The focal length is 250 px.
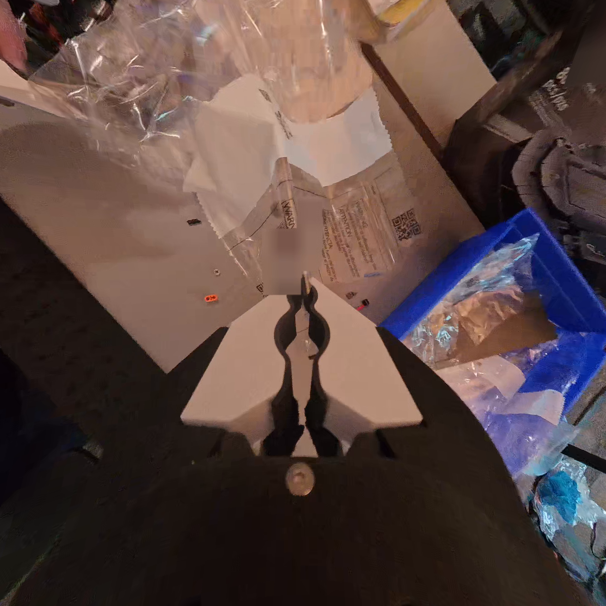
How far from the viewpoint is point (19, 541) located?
36.1cm

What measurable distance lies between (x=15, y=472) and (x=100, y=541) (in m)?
0.554

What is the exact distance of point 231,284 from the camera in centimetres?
33.5

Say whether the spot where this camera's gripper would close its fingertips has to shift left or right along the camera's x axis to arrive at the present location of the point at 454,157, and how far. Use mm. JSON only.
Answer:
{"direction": "right", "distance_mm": 226}

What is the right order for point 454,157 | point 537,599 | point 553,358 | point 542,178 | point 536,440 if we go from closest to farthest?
point 537,599
point 536,440
point 542,178
point 553,358
point 454,157

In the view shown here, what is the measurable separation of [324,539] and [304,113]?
0.436 m

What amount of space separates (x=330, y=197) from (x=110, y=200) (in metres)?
0.277

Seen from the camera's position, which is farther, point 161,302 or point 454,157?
point 454,157

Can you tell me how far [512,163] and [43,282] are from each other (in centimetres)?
57.7

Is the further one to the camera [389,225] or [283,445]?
[389,225]

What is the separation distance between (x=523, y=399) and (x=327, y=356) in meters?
0.383

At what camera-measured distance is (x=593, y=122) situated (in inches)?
9.78

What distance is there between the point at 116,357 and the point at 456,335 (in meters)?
0.422

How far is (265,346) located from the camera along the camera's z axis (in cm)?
8.6

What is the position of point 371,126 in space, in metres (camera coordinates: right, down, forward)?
(0.058, -0.148, 0.213)

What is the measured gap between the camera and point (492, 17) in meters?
1.087

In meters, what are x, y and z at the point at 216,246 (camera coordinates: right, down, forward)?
(-0.113, -0.073, 0.333)

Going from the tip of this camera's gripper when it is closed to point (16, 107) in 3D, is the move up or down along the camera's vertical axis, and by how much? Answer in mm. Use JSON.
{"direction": "up", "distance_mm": 210}

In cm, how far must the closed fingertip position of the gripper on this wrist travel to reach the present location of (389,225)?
27.9

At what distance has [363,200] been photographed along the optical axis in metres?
0.370

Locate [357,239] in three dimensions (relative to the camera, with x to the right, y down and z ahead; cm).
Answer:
(7.9, -9.2, 36.9)

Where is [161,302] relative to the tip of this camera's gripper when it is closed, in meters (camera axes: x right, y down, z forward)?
(-0.178, 0.015, 0.166)

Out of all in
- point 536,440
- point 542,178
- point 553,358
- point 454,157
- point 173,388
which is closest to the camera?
point 173,388

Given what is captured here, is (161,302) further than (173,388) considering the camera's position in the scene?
Yes

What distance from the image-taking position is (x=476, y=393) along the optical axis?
340mm

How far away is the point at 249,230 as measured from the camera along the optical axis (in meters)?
0.164

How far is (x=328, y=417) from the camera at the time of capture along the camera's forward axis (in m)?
0.073
